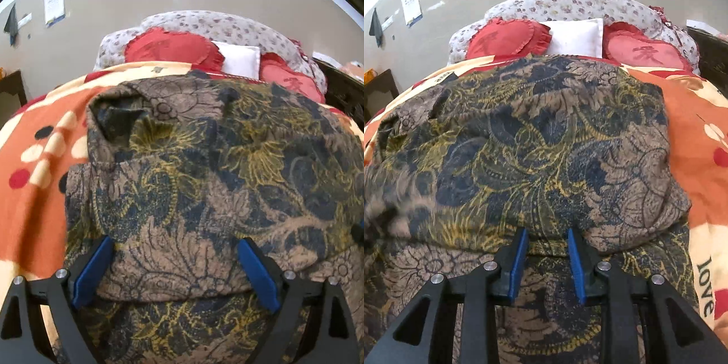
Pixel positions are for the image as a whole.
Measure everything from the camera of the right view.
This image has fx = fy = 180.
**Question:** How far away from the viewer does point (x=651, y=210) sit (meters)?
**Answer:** 0.103 m.

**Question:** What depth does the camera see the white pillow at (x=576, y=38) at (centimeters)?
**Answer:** 51.6 cm.

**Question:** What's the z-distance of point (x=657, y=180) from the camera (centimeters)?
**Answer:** 10.7 cm.

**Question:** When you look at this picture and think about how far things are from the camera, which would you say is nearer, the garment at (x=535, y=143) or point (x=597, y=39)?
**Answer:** The garment at (x=535, y=143).

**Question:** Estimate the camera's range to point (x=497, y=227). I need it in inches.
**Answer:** 4.6 in.

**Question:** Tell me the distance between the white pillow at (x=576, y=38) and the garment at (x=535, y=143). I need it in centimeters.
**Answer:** 64.7 cm.

